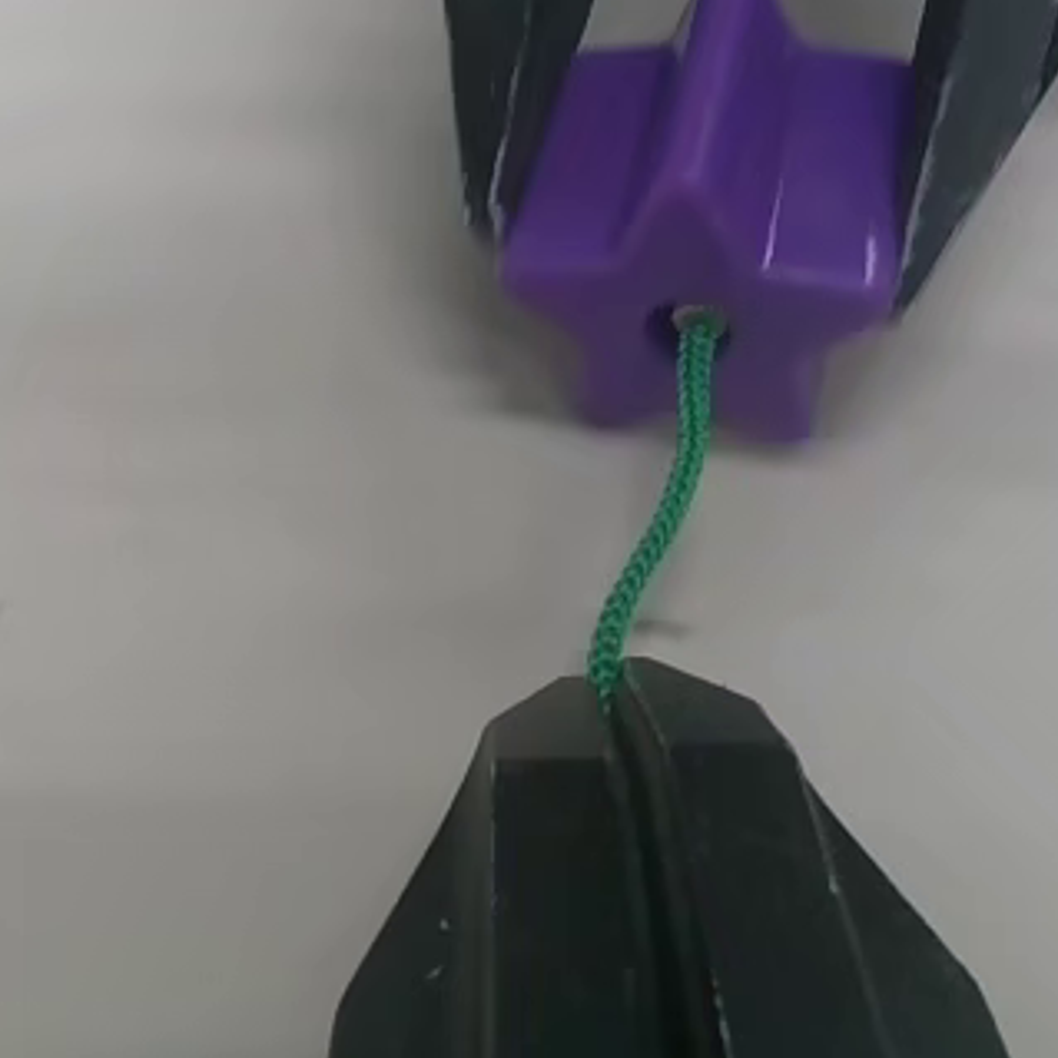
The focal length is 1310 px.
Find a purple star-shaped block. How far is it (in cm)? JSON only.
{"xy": [714, 167], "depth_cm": 10.0}
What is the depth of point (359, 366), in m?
0.13
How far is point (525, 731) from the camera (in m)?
0.08
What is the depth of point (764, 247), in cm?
10.5
